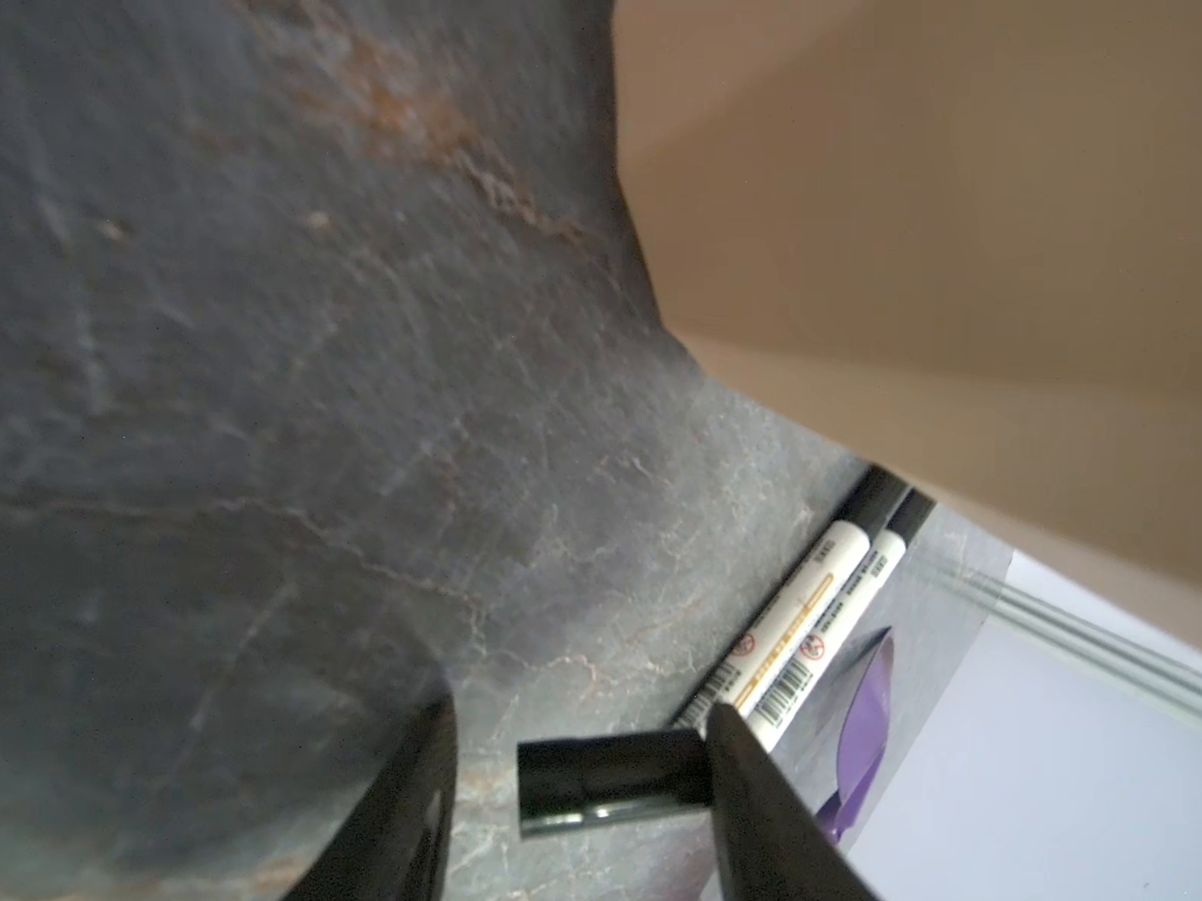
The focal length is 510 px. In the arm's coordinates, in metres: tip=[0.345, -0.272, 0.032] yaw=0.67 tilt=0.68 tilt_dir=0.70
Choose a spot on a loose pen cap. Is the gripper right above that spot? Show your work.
Loose pen cap: pixel (607, 782)
Spot straight below the gripper: (564, 742)
Gap right in the image ≈ 0.001 m
Gap up in the image ≈ 0.002 m
Image right, in the arm's axes = (cos(yaw), sin(yaw)) = (cos(0.67), sin(0.67)) = (0.784, 0.621)
Image up, in the arm's axes = (-sin(yaw), cos(yaw)) = (-0.621, 0.784)
Move = gap right × image right + gap up × image up = 0.001 × (0.784, 0.621) + 0.002 × (-0.621, 0.784) = (0.000, 0.002) m
New position = tip + move = (0.345, -0.272) + (0.000, 0.002) = (0.345, -0.270) m
Distance to move = √(0.000² + 0.002²) = 0.002 m
Lined up (within 0.02 m)? 0.002 < 0.02, so yes
